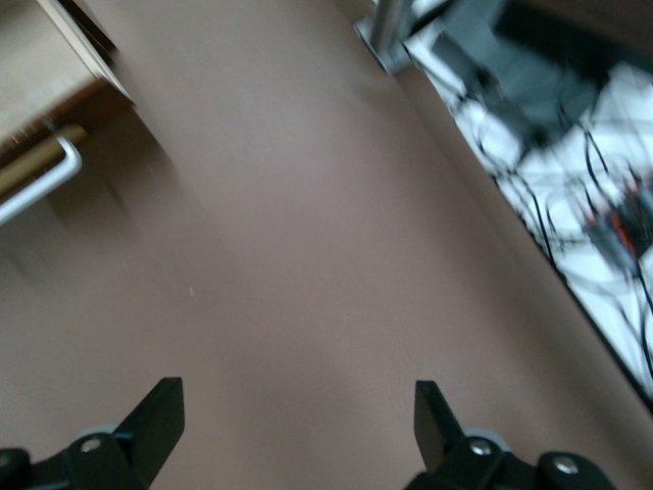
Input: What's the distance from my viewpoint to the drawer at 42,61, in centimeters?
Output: 44.9
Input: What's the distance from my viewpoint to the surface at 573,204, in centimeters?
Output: 51.0
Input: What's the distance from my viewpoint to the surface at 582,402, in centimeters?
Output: 57.2
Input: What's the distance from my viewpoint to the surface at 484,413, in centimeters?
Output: 56.7
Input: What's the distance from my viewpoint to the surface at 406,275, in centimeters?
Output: 57.5
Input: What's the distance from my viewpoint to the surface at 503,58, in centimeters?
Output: 51.2
